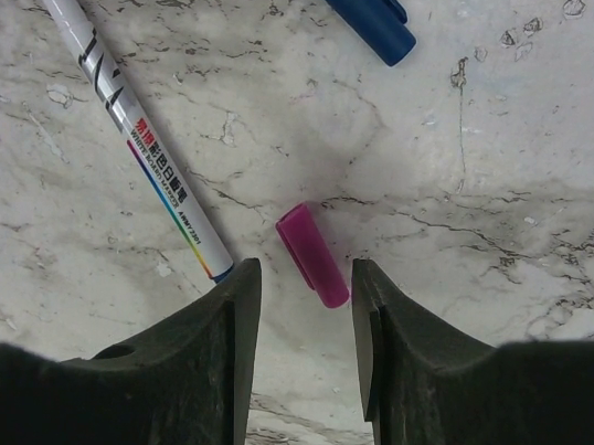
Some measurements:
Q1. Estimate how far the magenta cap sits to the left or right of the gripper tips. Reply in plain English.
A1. Approximately 0.3 cm right.

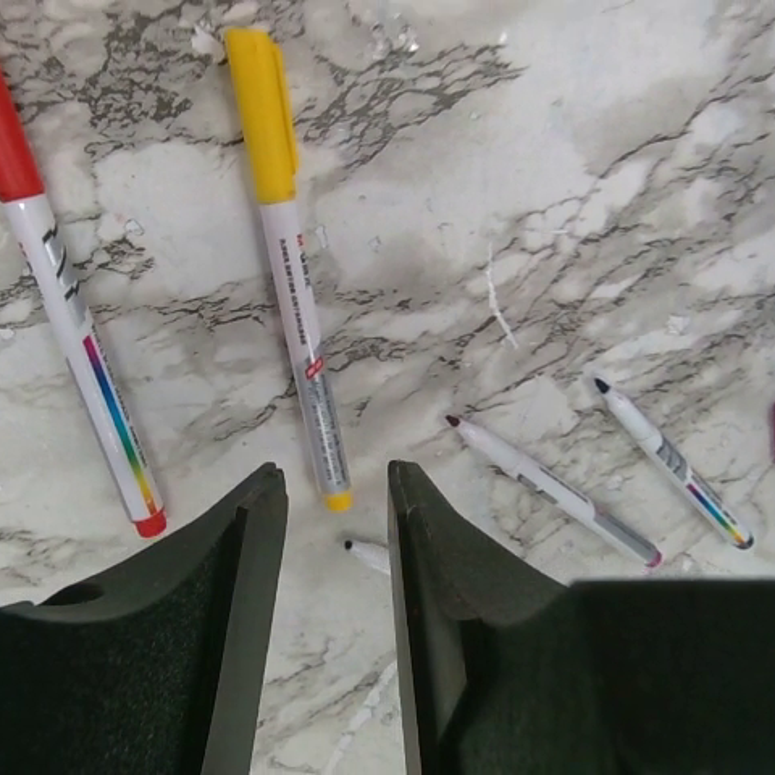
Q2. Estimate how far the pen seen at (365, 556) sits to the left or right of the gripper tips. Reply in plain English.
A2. Approximately 0.7 cm right.

